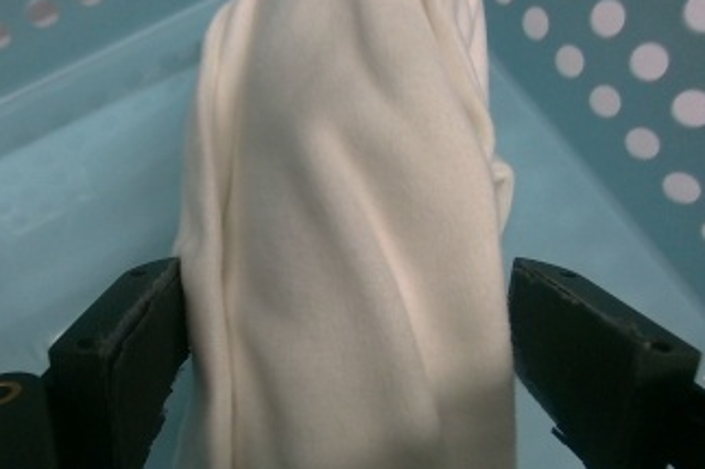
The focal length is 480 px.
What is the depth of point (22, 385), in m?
0.06
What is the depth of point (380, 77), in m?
0.07
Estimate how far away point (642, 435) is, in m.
0.07
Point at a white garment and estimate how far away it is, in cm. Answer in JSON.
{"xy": [350, 424], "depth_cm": 6.7}
